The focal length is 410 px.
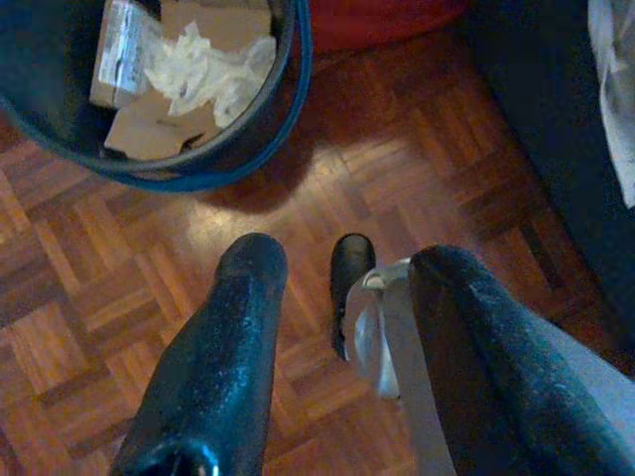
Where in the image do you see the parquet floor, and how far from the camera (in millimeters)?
[118, 297], 646 millimeters

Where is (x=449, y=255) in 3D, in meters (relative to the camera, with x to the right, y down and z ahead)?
(0.030, 0.004, 0.088)

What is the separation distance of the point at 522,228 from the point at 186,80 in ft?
1.774

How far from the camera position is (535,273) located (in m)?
0.630

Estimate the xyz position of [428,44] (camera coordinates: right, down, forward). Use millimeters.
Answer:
(181, -310, 627)

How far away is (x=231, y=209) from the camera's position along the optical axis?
0.641 metres

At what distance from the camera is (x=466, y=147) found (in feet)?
2.064

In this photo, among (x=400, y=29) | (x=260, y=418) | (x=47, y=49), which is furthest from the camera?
(x=400, y=29)

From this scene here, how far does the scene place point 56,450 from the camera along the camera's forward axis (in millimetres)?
649

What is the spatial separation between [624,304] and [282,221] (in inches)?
21.07

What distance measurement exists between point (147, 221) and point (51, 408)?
343mm

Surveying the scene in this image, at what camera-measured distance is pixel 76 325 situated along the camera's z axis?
0.648 metres

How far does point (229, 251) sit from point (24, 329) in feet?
2.412

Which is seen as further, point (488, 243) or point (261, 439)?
point (488, 243)

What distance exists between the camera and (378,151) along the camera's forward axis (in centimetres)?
63.4

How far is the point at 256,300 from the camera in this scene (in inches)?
2.76

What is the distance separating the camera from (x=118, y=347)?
646 millimetres

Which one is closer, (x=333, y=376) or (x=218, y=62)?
(x=218, y=62)
